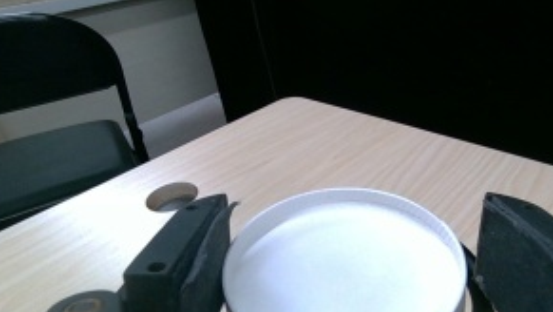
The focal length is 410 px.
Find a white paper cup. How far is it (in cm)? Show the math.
Location: (344, 273)
Edges: (227, 306), (462, 306)
Apparent size = 462 - 227 = 235 px
True size ≈ 4.7 cm
Distance from the camera = focal length * true size / apparent size = 410 * 4.7 / 235 = 8.2 cm
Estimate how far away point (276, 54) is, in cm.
141.4
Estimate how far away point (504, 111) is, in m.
1.013
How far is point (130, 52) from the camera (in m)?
1.392
